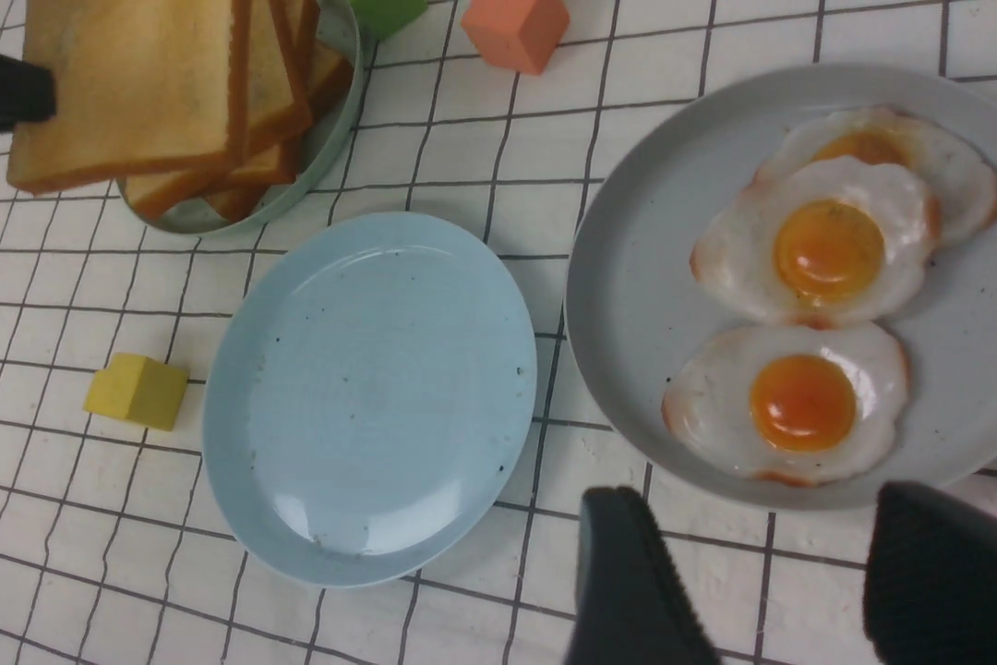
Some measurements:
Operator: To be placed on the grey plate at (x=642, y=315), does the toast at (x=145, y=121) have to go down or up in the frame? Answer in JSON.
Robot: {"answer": "down"}
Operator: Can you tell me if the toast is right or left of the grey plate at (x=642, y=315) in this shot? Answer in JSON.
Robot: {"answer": "left"}
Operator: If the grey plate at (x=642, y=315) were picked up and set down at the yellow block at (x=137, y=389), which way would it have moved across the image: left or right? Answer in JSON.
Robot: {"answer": "left"}
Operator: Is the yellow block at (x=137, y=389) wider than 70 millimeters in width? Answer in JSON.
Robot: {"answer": false}
